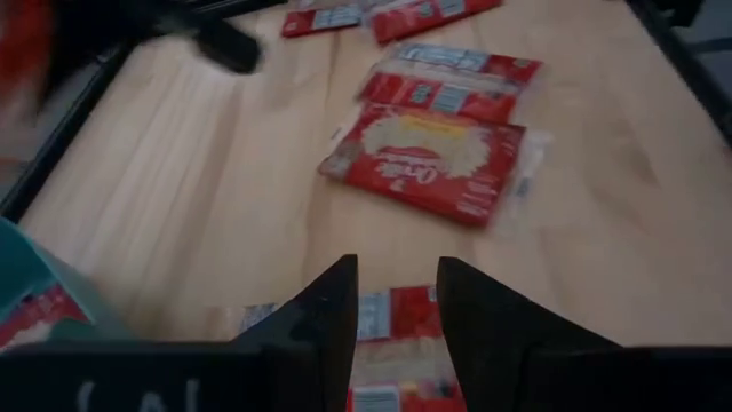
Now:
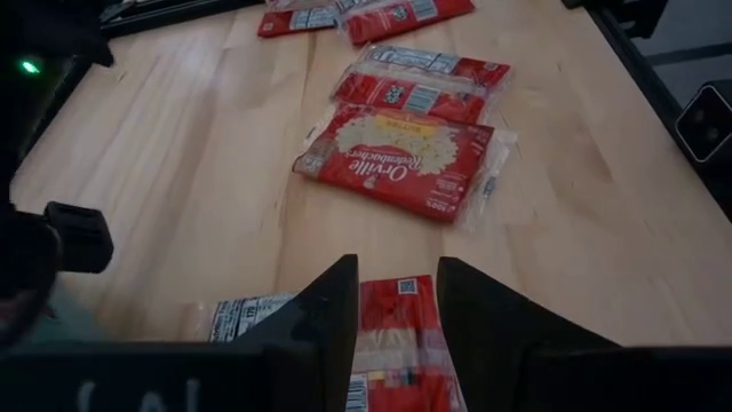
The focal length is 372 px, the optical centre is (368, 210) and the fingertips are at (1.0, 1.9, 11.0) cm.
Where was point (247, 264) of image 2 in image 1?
[273, 268]
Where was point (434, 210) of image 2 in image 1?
[465, 213]
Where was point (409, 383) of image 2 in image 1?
[443, 396]
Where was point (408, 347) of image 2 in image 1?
[441, 357]
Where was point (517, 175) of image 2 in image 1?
[553, 177]
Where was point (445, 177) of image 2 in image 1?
[476, 180]
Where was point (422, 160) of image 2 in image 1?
[452, 162]
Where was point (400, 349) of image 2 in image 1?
[432, 359]
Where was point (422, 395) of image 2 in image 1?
[455, 407]
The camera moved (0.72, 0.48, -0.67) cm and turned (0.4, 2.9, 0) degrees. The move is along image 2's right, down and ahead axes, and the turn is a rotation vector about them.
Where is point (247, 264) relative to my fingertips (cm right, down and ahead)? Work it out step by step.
Same point in image 1: (273, 268)
Lens distortion: small
With the camera's turn undone = (273, 268) rotated by (-0.4, -2.9, 0) degrees = (253, 272)
Parallax in y = 272 - 264 = 8 px, too small to triangulate
Depth by eye ≈ 30.6 cm
Right of the camera = (x - centre x) × depth / focal length = (247 - 368) × 30.6 / 372 = -10.0 cm
Down from the camera = (y - centre y) × depth / focal length = (264 - 210) × 30.6 / 372 = 4.4 cm
Offset = (right, down, depth) - fingertips = (-10.0, 4.4, 30.6) - (1.0, 1.9, 11.0) = (-11.0, 2.5, 19.6) cm
Would the fingertips close on that exact spot? no
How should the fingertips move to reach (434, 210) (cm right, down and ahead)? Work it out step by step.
Same point in image 1: (465, 213)
Lens distortion: small, but the point shifts too little to triangulate reliably
Depth by eye ≈ 28.7 cm
Right of the camera = (x - centre x) × depth / focal length = (434 - 368) × 28.7 / 372 = 5.1 cm
Down from the camera = (y - centre y) × depth / focal length = (210 - 210) × 28.7 / 372 = 0.0 cm
Offset = (right, down, depth) - fingertips = (5.1, 0.0, 28.7) - (1.0, 1.9, 11.0) = (4.1, -1.9, 17.7) cm
Would the fingertips close on that exact spot? no
